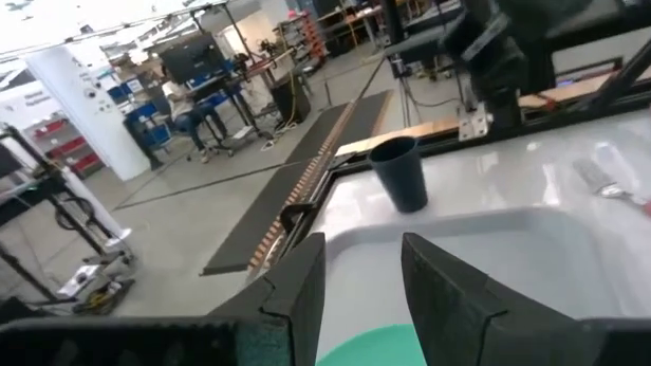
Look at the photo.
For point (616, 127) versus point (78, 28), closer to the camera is point (616, 127).
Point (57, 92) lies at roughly 4.29 meters from the camera.
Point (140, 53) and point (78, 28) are 0.72 meters apart.
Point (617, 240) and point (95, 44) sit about 5.77 meters from each other.
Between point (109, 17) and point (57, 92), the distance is 1.21 meters.
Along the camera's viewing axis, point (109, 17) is 4.60 meters out.
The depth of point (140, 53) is 4.92 meters.
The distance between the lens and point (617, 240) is 0.37 meters.
